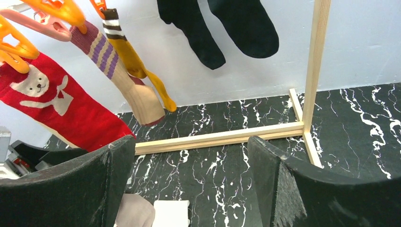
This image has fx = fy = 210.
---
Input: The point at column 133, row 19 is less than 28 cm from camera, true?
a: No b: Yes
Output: a
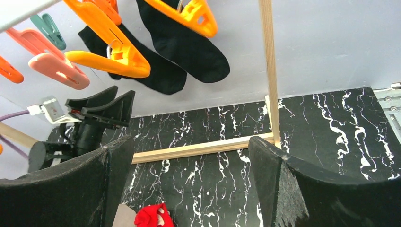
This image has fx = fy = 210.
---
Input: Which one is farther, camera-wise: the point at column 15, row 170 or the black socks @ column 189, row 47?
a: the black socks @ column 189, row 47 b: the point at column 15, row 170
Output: b
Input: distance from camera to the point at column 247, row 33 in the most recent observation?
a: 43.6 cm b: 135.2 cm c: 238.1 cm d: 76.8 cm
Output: a
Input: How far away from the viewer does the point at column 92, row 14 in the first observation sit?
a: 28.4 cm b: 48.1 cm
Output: b
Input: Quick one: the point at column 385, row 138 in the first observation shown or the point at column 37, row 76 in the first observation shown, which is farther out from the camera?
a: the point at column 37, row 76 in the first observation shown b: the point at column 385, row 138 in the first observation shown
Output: b
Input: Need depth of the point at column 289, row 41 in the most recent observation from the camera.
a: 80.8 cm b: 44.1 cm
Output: b
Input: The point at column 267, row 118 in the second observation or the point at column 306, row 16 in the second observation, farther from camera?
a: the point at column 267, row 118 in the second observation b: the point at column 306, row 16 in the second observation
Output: a
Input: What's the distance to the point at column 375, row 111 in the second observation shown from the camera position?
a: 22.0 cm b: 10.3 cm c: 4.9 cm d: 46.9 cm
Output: d
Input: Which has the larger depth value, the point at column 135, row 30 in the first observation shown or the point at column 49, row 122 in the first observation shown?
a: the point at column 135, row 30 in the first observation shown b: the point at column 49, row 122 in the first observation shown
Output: a
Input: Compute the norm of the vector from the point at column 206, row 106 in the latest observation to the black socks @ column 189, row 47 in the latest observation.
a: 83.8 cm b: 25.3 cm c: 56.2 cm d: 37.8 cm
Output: b
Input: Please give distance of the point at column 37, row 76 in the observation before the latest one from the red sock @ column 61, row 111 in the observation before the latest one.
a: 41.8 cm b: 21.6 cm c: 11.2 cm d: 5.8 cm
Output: d
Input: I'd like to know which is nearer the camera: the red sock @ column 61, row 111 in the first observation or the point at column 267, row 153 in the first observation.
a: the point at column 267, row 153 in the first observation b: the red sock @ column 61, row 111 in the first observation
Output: a
